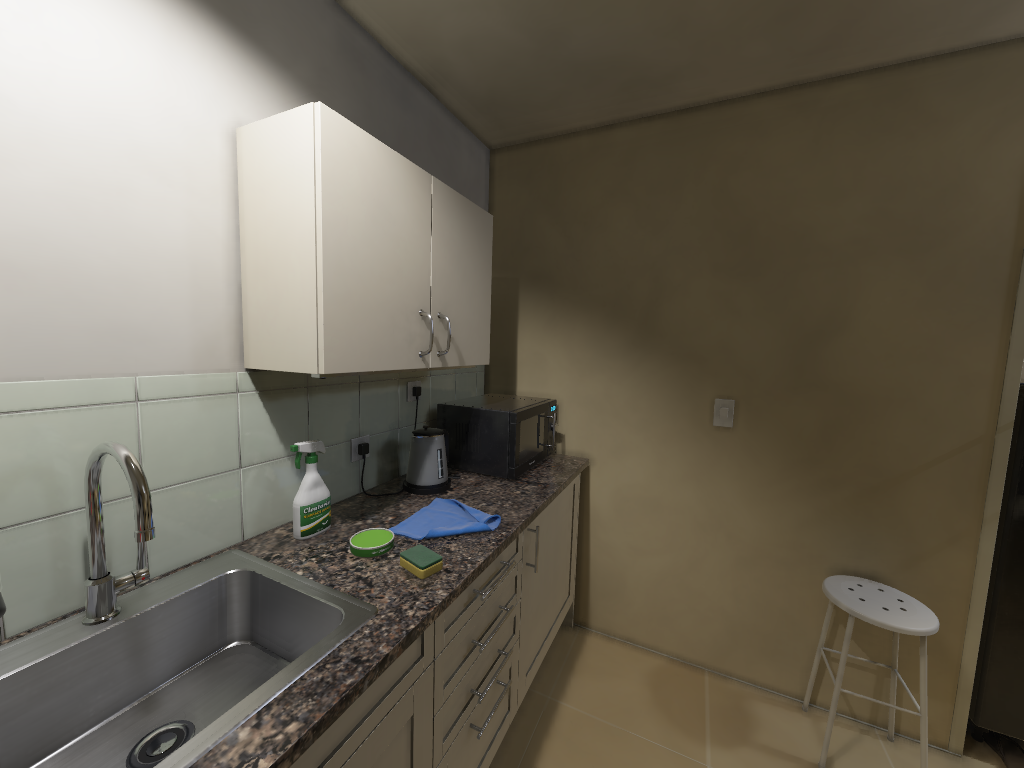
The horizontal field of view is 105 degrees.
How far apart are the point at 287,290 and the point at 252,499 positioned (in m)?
0.58

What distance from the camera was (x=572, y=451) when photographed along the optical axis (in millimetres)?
2013

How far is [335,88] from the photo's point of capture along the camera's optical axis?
122.6cm

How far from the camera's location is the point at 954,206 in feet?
4.43

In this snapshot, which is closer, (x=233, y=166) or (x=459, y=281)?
(x=233, y=166)

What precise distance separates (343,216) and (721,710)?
7.379 feet

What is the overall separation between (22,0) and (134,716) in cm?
129.3

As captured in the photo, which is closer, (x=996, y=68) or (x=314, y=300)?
(x=314, y=300)

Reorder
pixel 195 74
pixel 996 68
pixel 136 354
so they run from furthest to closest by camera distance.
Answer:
pixel 996 68
pixel 195 74
pixel 136 354

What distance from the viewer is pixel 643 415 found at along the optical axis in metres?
1.85

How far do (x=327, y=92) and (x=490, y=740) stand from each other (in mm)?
2082

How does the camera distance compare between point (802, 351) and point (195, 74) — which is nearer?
point (195, 74)

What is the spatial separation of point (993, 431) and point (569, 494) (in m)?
1.52

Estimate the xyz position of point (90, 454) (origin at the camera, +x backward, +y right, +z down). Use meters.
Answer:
(-0.705, -0.759, 0.127)

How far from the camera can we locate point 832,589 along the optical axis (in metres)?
1.44

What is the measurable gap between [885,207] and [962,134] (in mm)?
282

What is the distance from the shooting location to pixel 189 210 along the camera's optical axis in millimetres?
904

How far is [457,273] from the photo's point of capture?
53.94 inches

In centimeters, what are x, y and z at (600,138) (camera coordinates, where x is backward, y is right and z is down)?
(-184.1, 41.6, -115.4)

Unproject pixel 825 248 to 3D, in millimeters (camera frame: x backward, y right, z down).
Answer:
(-1511, 1210, -523)

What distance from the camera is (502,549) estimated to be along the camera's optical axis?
3.623 feet

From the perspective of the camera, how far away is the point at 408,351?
1.17 meters

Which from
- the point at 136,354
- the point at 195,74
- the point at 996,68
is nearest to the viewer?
the point at 136,354
